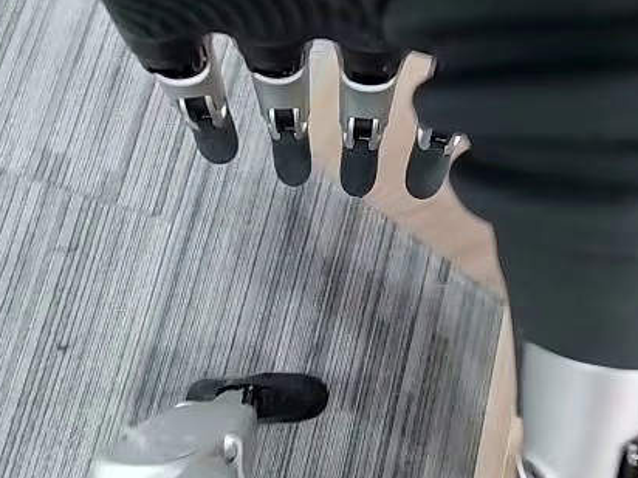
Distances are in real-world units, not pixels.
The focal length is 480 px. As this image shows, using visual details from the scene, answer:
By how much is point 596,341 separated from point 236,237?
0.613m

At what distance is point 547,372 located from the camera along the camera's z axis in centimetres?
7.1

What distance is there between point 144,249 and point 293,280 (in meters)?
0.196

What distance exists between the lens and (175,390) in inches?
23.50

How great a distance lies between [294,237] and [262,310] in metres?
0.111

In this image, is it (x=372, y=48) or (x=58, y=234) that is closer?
(x=372, y=48)

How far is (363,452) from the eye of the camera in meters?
0.641

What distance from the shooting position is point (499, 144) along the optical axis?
64 millimetres

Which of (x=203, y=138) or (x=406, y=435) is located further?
(x=406, y=435)

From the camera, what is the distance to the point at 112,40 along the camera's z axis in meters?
0.676

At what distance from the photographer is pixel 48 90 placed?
0.643 m

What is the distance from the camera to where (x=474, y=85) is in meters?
0.062

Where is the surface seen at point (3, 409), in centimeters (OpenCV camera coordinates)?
(-36.6, 19.8, 54.8)

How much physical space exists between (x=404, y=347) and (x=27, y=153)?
0.550 metres

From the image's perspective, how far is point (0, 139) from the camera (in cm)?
61.7

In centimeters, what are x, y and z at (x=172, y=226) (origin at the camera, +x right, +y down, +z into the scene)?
(-19.0, -1.4, 64.1)

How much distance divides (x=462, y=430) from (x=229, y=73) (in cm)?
60.7

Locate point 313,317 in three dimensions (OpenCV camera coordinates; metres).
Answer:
(-0.007, 0.110, 0.662)

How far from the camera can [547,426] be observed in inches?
2.94

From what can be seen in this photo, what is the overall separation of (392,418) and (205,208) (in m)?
0.390

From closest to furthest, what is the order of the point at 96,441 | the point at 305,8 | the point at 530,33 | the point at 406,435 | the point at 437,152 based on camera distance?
1. the point at 530,33
2. the point at 305,8
3. the point at 437,152
4. the point at 96,441
5. the point at 406,435

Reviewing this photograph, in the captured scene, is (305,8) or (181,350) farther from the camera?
(181,350)

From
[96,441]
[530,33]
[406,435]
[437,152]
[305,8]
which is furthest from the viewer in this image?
[406,435]
